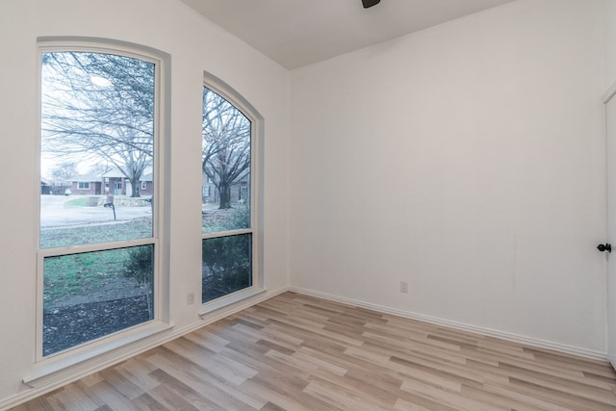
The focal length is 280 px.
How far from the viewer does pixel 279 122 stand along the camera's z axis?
3.93 meters

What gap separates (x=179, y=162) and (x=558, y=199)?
134 inches

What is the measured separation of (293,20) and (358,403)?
3394mm

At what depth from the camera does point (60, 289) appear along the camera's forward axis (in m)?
2.08

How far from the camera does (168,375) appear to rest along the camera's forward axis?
2.08 m

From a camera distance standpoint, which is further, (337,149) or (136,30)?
(337,149)

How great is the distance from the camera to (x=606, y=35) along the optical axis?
2.27 metres

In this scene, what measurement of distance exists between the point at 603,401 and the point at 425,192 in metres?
1.96

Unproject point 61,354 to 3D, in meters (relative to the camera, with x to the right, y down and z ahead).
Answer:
(-1.80, 1.09, 2.07)

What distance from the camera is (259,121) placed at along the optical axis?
12.3 feet

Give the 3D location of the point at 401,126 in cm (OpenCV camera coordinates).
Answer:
(105, -89, 318)

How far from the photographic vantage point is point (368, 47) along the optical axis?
3.39 metres

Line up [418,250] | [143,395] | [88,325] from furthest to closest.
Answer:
[418,250] → [88,325] → [143,395]

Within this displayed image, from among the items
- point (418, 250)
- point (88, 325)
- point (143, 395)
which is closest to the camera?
point (143, 395)

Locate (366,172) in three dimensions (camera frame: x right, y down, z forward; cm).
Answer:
(70, -40, 343)

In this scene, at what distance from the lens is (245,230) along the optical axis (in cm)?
361

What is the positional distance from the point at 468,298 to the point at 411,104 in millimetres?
2120

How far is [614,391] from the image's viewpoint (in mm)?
1926

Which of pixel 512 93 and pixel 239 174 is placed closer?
pixel 512 93

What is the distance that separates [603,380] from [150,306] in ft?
12.0

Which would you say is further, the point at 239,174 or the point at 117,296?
the point at 239,174

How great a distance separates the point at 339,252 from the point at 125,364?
7.91ft

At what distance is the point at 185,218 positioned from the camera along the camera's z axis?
2754 mm
